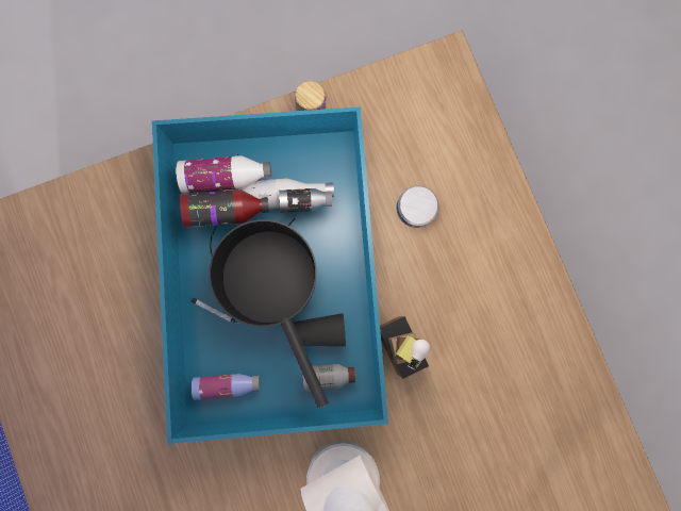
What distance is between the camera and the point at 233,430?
1019 millimetres

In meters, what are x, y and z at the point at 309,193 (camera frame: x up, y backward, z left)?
(0.120, -1.066, 0.061)

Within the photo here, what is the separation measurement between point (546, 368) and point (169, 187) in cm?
85.6

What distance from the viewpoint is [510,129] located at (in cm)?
183.3

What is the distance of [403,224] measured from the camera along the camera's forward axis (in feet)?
3.825

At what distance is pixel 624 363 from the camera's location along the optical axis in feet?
5.776

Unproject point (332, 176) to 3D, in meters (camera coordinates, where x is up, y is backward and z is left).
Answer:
(0.168, -1.169, 0.017)

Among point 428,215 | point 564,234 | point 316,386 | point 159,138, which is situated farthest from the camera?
point 564,234

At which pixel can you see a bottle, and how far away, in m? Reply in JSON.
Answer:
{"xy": [219, 174], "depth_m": 1.048}

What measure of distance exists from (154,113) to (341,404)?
1.193 meters

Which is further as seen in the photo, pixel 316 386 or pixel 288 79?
pixel 288 79

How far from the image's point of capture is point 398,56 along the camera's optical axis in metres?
1.205

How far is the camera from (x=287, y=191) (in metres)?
1.068

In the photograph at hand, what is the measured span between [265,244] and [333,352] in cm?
26.4

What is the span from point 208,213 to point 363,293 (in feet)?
1.159

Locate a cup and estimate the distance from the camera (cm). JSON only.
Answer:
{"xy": [322, 331], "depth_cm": 107.2}

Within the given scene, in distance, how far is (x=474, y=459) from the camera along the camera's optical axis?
44.02 inches

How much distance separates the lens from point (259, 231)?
1.131 m

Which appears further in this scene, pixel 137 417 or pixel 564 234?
pixel 564 234
